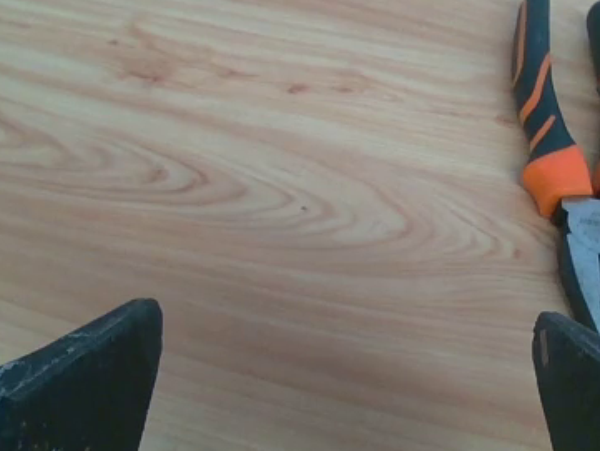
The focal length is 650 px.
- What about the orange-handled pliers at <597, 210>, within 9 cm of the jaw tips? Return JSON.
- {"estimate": false}
